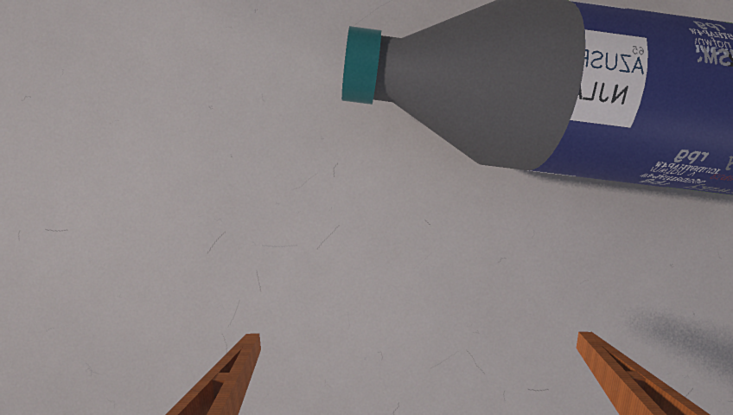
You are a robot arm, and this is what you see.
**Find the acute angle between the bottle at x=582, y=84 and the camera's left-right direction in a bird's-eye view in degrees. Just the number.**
6

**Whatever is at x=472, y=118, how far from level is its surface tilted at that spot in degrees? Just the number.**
55

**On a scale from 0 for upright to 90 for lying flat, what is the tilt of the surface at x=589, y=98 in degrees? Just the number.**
66

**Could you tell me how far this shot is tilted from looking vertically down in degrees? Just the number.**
5

